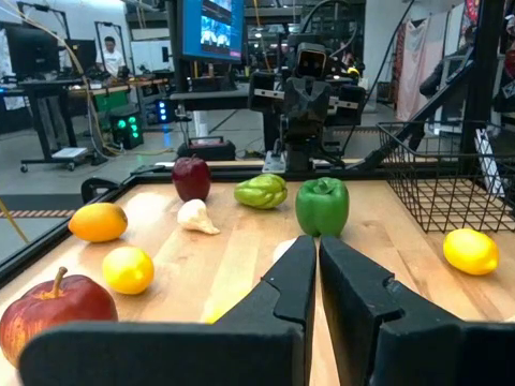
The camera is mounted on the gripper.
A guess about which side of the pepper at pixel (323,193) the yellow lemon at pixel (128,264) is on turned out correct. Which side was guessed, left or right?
left
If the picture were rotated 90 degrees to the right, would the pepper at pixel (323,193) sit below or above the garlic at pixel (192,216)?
below
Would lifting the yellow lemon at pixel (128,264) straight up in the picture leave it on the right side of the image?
no
